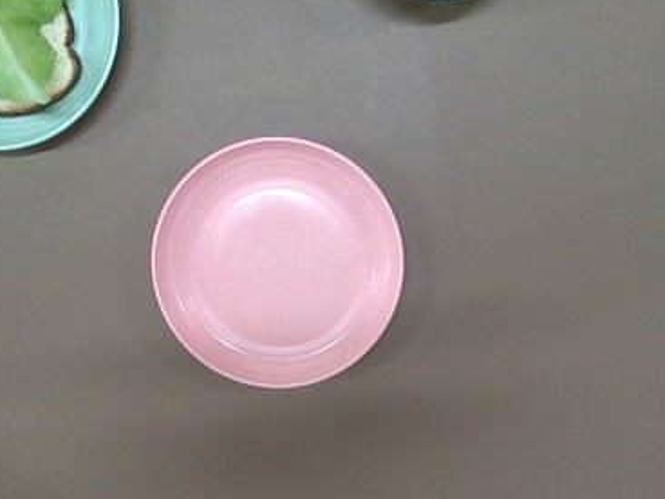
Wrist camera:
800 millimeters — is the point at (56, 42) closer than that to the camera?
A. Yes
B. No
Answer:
A.
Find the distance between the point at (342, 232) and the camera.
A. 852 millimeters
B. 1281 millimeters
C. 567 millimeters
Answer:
C.
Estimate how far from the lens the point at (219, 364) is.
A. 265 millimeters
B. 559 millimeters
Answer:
B.
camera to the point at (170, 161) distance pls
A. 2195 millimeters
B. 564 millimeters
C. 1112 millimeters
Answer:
B.
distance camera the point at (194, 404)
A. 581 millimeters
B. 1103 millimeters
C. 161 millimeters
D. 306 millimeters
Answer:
A.
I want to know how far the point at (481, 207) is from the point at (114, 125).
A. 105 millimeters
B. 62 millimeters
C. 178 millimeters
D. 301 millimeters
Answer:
D.
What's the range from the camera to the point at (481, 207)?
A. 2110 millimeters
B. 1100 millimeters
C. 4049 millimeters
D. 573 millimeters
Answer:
D.
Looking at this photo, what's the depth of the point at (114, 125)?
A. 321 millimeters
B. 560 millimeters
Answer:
B.
